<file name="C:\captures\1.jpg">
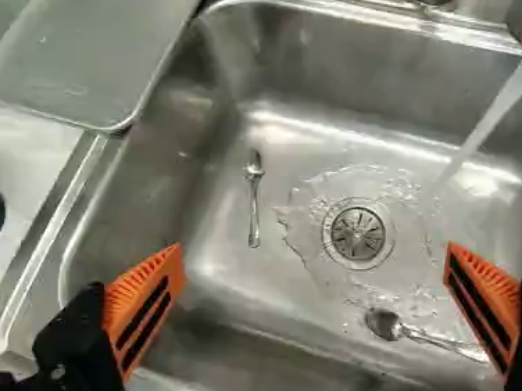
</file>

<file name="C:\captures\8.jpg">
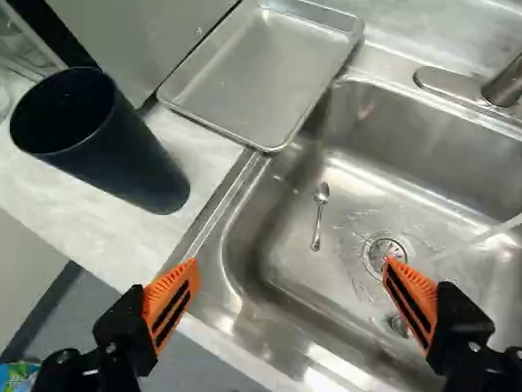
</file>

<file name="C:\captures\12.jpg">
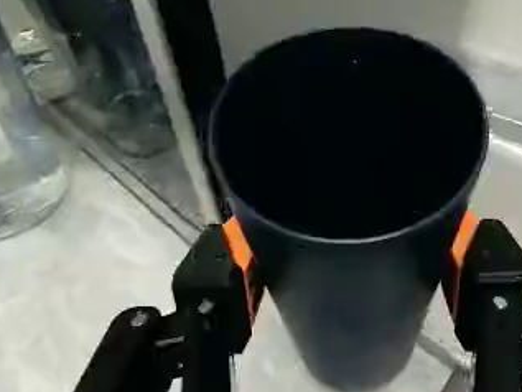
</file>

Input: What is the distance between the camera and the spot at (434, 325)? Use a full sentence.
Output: The spot at (434, 325) sits 12.3 inches from the camera.
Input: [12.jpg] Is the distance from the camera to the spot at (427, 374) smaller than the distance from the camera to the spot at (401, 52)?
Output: No.
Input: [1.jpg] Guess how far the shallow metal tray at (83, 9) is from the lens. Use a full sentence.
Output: The z-distance from the camera to the shallow metal tray at (83, 9) is 16.7 inches.
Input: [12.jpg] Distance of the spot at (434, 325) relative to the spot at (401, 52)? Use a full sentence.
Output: The direct distance between the spot at (401, 52) and the spot at (434, 325) works out to 10.1 inches.
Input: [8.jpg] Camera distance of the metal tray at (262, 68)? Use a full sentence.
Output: Along the camera's viewing axis, the metal tray at (262, 68) is 17.0 inches out.
